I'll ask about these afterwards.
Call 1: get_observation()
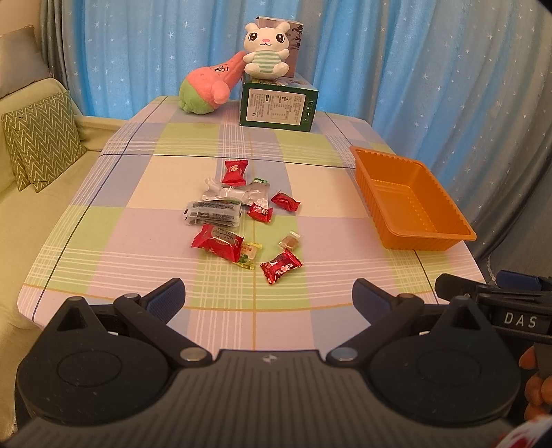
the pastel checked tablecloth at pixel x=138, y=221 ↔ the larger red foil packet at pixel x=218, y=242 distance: 15.2 cm
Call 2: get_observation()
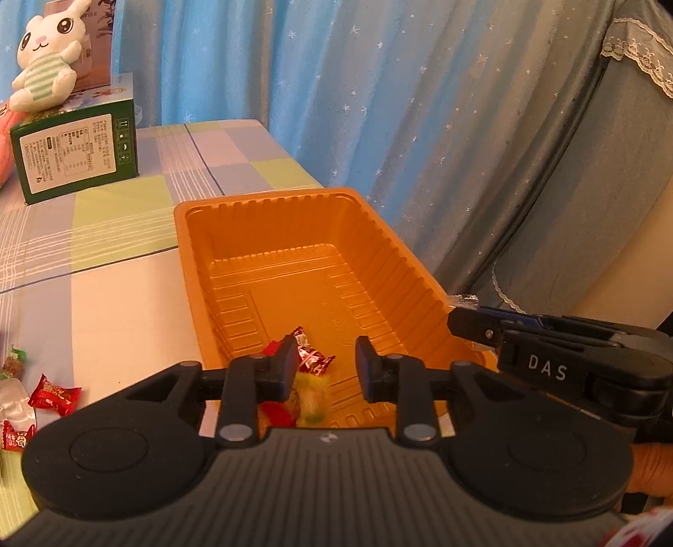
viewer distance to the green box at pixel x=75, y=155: 32.3 cm
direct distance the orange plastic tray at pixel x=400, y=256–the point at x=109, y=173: 42.9 cm
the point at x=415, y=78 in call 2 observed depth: 74.5 cm
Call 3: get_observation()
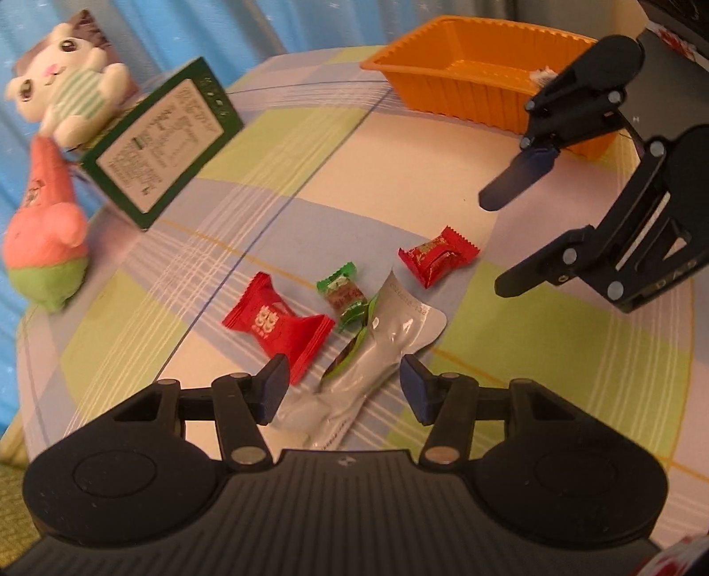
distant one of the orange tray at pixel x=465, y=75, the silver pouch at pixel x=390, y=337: the orange tray
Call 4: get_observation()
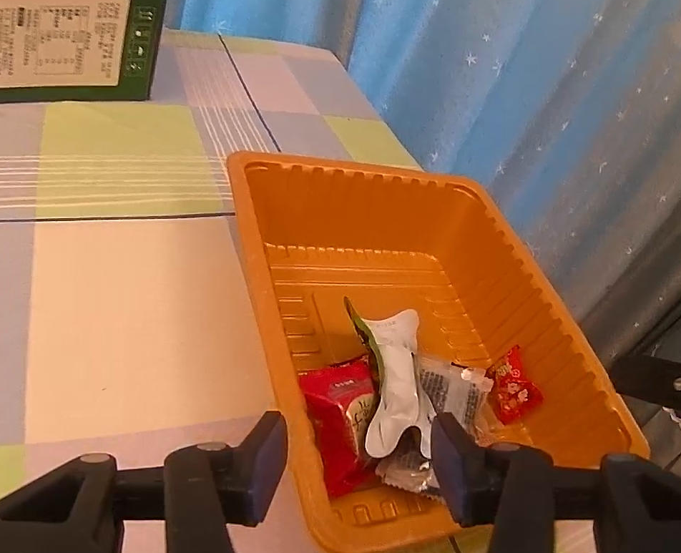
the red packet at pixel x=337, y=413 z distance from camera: 26.9 cm
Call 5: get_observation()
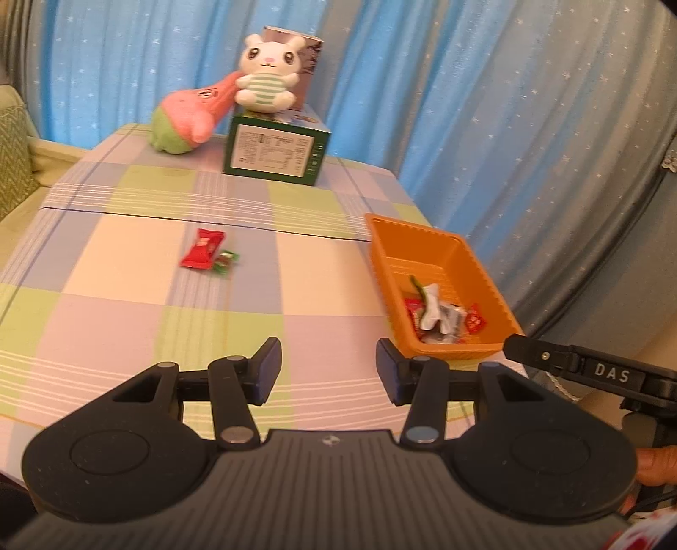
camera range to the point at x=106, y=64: 74.5 cm
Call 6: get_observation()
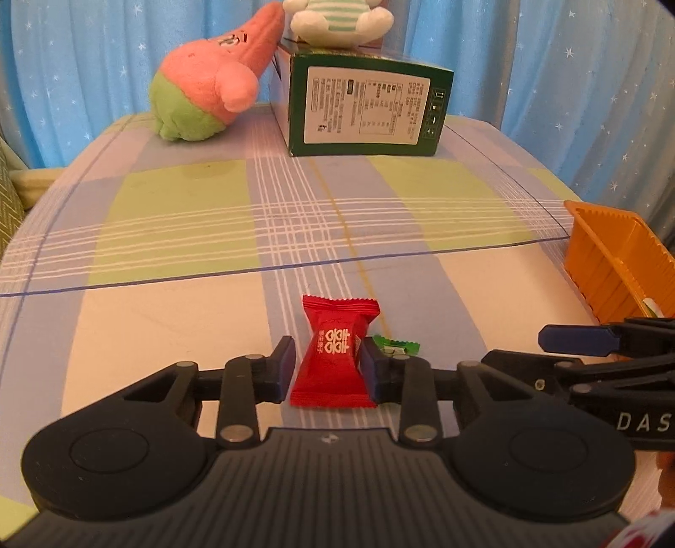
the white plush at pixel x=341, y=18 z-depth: 27.4 cm
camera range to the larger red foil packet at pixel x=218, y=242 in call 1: 34.0 cm
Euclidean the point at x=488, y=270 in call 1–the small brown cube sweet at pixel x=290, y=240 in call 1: 131.6 cm
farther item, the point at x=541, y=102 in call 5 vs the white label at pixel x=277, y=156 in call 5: the point at x=541, y=102 in call 5
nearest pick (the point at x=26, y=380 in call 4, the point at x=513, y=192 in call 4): the point at x=26, y=380 in call 4
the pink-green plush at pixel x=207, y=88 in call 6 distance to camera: 31.6 cm
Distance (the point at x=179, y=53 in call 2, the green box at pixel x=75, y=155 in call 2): 40.9 cm
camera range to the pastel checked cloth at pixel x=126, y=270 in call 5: 35.7 cm
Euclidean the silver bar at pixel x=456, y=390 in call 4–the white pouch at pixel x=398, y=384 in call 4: 4.1 cm
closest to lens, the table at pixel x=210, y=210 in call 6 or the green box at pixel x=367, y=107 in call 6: the table
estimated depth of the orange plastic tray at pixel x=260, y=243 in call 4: 30.4 cm
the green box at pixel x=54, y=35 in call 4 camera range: 40.8 cm
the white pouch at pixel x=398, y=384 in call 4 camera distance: 28.9 cm
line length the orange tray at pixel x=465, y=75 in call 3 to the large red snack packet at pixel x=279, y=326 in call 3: 24.8 cm
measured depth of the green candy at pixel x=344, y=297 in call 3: 20.9 cm
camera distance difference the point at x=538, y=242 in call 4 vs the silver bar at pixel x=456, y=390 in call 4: 84.4 cm
